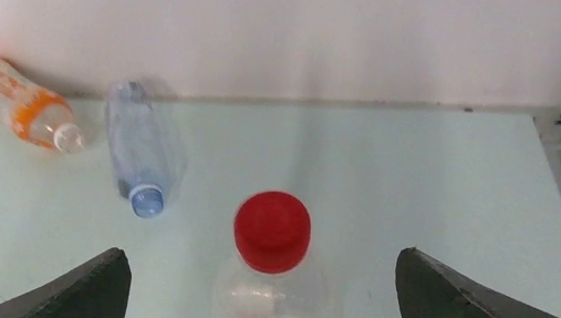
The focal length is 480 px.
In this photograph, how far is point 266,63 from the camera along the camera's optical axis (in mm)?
573

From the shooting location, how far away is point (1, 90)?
0.53 metres

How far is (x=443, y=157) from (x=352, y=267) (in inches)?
6.89

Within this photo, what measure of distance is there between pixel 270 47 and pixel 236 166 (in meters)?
0.15

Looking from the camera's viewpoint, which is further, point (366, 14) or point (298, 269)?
point (366, 14)

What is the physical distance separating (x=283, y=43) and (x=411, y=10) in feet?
0.46

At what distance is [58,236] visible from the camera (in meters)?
0.46

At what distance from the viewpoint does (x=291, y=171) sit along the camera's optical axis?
512 mm

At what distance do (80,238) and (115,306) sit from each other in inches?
14.04

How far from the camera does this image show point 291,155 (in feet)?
1.73

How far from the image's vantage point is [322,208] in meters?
0.48

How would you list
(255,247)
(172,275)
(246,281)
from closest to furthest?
(255,247)
(246,281)
(172,275)

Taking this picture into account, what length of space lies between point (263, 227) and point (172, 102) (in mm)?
443

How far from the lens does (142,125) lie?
49.6cm

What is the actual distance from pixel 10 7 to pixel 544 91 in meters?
0.62

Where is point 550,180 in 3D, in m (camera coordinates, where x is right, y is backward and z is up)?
(0.276, -0.495, -0.022)

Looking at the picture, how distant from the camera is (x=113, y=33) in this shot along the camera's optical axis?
55.7 centimetres

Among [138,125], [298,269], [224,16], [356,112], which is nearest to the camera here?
[298,269]

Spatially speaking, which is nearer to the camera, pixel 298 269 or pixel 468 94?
pixel 298 269

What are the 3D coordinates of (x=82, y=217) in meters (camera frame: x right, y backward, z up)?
(-0.201, -0.472, -0.059)

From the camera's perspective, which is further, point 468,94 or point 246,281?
point 468,94

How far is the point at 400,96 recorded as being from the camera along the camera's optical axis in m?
0.59

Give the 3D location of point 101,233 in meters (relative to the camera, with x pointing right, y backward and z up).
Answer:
(-0.177, -0.458, -0.073)
